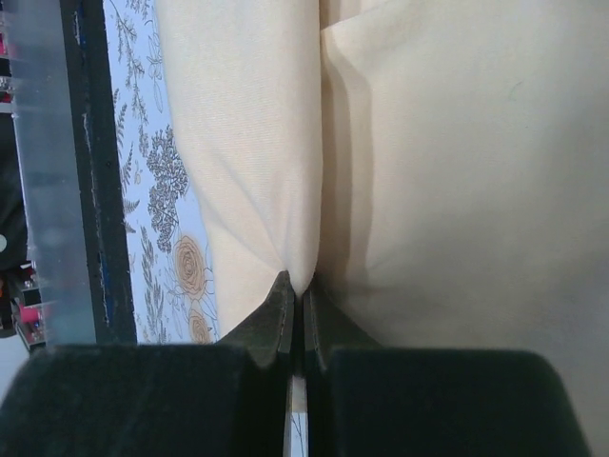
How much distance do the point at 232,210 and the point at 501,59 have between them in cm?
10.0

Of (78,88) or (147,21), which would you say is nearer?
(147,21)

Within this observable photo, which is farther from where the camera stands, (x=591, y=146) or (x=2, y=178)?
(x=2, y=178)

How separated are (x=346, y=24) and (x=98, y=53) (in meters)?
0.285

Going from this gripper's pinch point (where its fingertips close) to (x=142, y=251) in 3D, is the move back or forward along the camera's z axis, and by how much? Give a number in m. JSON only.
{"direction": "forward", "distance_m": 0.140}

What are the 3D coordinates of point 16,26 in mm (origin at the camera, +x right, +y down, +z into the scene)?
(-430, -308, 553)

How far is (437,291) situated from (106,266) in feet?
1.123

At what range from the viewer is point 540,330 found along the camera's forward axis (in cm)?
9.3

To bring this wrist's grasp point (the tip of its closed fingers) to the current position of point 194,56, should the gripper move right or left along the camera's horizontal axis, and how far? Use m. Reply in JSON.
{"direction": "left", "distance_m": 0.041}

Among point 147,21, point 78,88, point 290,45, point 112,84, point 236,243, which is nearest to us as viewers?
point 290,45

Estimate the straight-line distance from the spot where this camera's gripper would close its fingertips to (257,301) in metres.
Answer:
0.022

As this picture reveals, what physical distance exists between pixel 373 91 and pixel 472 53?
29mm

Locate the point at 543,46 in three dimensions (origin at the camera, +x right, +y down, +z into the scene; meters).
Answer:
(0.054, -0.042, 0.084)

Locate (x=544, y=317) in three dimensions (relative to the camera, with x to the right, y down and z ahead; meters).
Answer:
(0.059, 0.021, 0.091)

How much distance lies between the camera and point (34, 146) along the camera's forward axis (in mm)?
560

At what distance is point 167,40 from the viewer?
0.147 meters

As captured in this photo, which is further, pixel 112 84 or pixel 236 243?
pixel 112 84

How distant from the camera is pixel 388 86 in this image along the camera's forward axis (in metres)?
0.111

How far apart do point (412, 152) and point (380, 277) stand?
0.135 feet

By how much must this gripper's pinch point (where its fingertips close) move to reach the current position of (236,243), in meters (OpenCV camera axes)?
(-0.028, -0.015, 0.009)

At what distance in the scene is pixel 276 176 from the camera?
127 mm

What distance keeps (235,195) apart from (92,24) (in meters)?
0.280

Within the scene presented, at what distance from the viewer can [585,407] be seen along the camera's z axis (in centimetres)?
8.9

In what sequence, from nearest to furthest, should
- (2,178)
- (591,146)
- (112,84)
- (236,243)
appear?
(591,146) → (236,243) → (112,84) → (2,178)

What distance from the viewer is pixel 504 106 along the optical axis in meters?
0.091

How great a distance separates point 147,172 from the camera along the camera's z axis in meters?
0.265

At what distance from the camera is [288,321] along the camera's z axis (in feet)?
0.307
